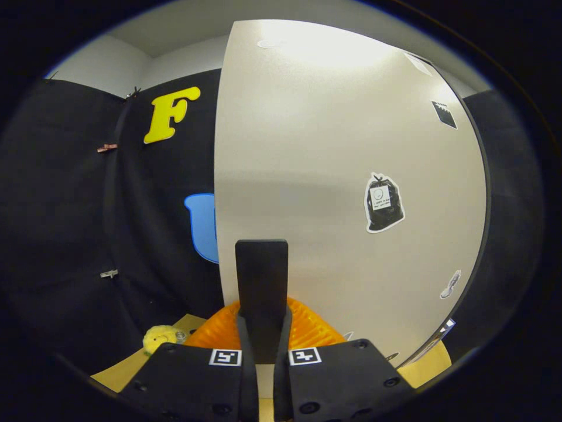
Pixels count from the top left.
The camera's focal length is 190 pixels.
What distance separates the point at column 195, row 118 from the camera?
64.4 cm

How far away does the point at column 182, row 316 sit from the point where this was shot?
66.1 cm

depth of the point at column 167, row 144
65.1 cm

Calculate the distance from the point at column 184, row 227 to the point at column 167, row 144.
40.4 cm

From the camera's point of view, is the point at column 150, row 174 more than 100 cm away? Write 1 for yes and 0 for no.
0

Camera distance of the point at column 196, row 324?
59.5 cm

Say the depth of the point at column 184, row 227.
65.1 cm

